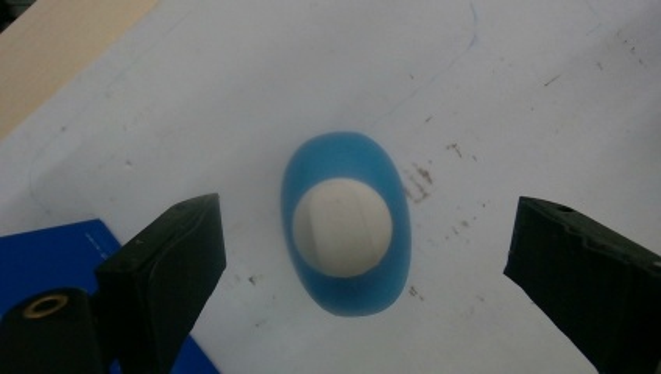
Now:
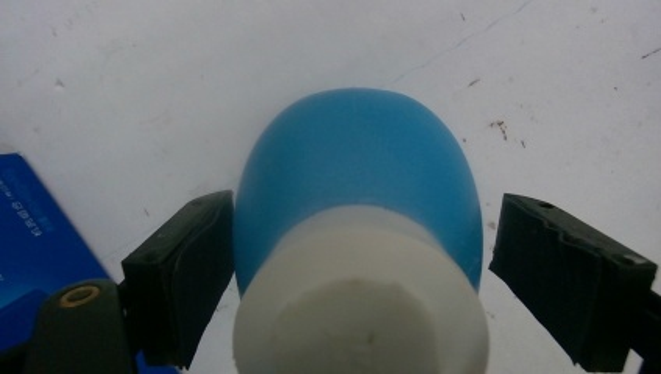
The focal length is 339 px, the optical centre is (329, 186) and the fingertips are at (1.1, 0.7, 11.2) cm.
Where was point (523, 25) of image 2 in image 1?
[455, 76]
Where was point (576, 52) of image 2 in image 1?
[497, 88]
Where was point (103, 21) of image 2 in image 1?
[158, 115]
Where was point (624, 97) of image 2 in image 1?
[540, 114]
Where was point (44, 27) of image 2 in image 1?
[117, 125]
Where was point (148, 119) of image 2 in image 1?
[193, 180]
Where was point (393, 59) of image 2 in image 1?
[367, 112]
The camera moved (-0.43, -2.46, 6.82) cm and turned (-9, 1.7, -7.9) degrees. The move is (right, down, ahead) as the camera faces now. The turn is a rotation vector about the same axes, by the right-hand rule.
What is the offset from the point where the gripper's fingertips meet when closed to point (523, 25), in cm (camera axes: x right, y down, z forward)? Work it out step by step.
Match in image 1: (455, 76)
Lens distortion: small
Corrected for the turn = (455, 76) rotated by (9, -1.7, 7.9) degrees = (469, 35)
Parallax in x = 469 - 523 = -54 px
Pixels from centre = 469 - 329 = 140 px
Depth = (focal length × move right - pixels from centre × move ahead) / parallax = (339 × (-0.43) - 140 × 6.82) / (-54) = (-145.77 - 954.8) / (-54) = -1100.57 / (-54) = 20.4 cm
Right of the camera ≈ 11.8 cm
Down from the camera ≈ -9.8 cm
Offset = (right, down, depth) - fingertips = (11.8, -9.8, 20.4) - (1.1, 0.7, 11.2) = (10.7, -10.5, 9.2) cm
Would the fingertips close on that exact spot? no
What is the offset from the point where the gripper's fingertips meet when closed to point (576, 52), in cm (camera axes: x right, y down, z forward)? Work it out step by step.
Match in image 1: (497, 88)
Lens distortion: small
Corrected for the turn = (497, 88) rotated by (9, -1.7, 7.9) degrees = (509, 54)
Parallax in x = 509 - 576 = -67 px
Pixels from centre = 509 - 329 = 180 px
Depth = (focal length × move right - pixels from centre × move ahead) / parallax = (339 × (-0.43) - 180 × 6.82) / (-67) = (-145.77 - 1227.6) / (-67) = -1373.37 / (-67) = 20.5 cm
Right of the camera ≈ 15.1 cm
Down from the camera ≈ -8.3 cm
Offset = (right, down, depth) - fingertips = (15.1, -8.3, 20.5) - (1.1, 0.7, 11.2) = (14.0, -9.0, 9.3) cm
Would the fingertips close on that exact spot? no
